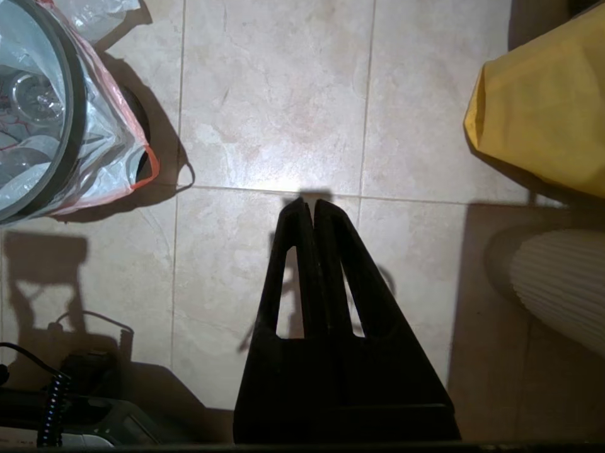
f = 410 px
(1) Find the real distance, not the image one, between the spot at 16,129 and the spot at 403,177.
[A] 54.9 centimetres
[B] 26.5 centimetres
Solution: A
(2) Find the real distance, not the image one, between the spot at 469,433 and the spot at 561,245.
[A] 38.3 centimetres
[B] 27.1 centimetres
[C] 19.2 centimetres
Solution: A
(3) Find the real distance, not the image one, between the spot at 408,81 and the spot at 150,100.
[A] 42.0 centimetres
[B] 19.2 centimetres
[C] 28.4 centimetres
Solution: A
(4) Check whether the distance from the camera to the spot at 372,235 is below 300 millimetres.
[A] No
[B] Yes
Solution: A
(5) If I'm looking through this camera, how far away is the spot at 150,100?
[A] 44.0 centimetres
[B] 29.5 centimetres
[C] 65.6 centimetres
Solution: C
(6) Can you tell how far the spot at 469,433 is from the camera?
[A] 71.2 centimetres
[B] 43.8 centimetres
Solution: A
